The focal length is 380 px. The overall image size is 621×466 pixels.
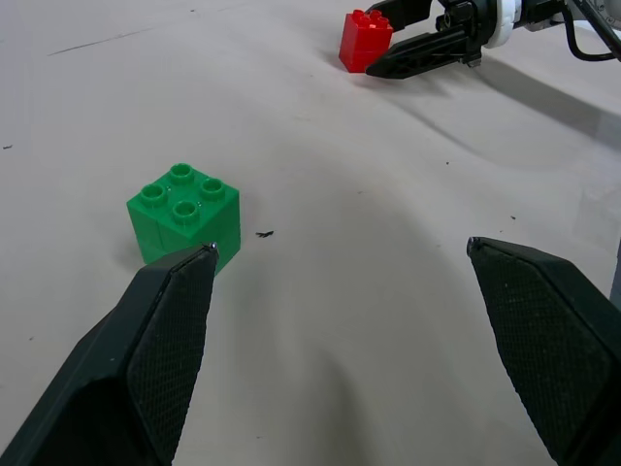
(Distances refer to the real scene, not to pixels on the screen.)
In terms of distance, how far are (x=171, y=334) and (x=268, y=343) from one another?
9.0cm

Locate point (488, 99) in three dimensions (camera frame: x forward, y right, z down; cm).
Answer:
(32.3, 15.2, -11.5)

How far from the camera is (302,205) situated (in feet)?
0.692

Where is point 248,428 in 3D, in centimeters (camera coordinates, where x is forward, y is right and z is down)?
(13.0, -2.1, 6.6)

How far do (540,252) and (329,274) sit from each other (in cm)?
11.0

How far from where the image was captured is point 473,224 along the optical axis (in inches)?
8.78

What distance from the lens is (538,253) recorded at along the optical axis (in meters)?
0.081

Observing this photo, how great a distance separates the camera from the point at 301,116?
265 mm

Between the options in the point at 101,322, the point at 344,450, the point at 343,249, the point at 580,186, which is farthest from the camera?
the point at 580,186

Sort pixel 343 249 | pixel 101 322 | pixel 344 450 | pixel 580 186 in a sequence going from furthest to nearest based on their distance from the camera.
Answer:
pixel 580 186 → pixel 343 249 → pixel 344 450 → pixel 101 322

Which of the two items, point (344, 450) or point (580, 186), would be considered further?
point (580, 186)

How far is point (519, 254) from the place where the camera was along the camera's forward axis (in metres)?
0.081

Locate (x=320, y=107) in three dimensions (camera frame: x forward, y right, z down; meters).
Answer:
(0.278, 0.007, -0.093)

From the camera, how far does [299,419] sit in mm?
135

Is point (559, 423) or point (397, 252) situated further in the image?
point (397, 252)

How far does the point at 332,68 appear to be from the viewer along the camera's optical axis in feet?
1.035

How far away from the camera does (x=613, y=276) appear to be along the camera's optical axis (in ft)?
0.680

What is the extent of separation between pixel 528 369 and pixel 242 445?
0.093 meters

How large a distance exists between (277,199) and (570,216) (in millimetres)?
189

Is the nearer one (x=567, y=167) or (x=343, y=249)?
(x=343, y=249)

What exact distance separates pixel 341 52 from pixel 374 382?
274 mm

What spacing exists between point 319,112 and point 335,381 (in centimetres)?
19.2

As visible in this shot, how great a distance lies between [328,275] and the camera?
0.182 m
